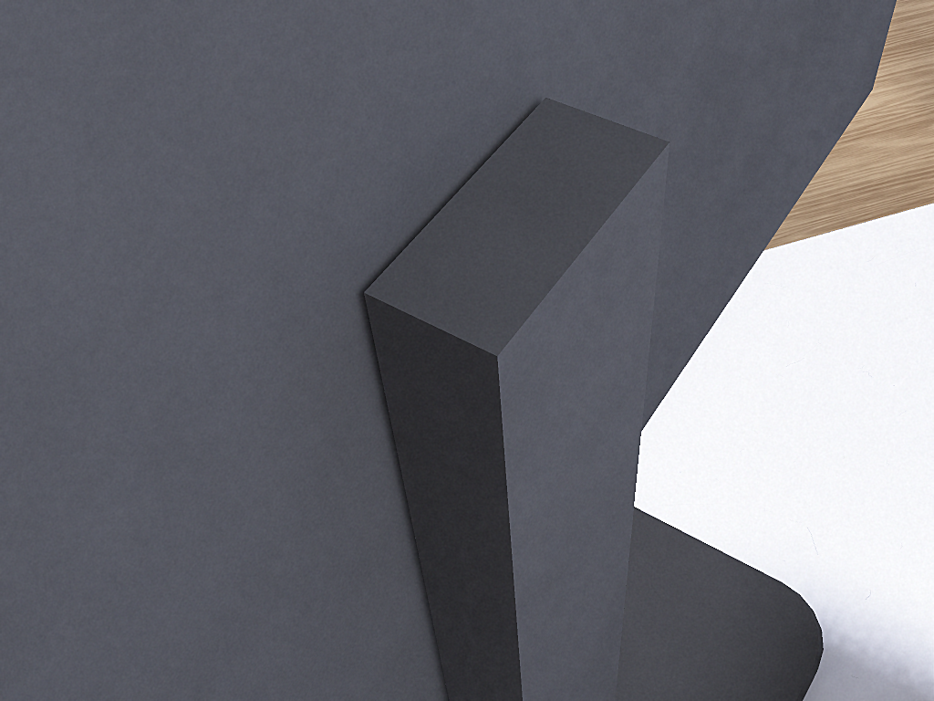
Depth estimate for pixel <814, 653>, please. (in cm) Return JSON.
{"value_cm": 41.0}
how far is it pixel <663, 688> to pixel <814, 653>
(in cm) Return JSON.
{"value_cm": 5.8}
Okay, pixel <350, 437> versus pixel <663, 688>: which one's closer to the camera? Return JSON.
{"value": "pixel <350, 437>"}
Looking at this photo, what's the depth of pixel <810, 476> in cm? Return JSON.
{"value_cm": 46.9}
